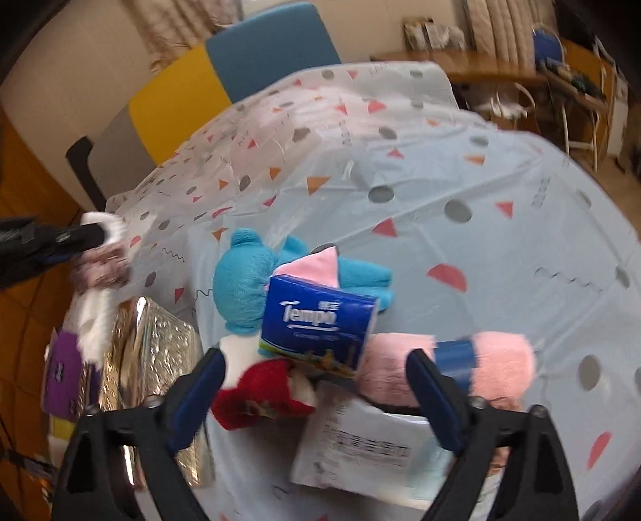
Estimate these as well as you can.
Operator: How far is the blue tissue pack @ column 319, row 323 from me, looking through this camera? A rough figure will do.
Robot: Around 6 in.
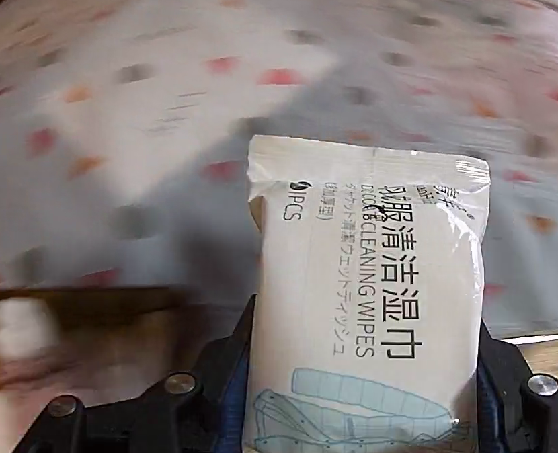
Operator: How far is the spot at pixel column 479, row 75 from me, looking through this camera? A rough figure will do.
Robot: Around 18 in.
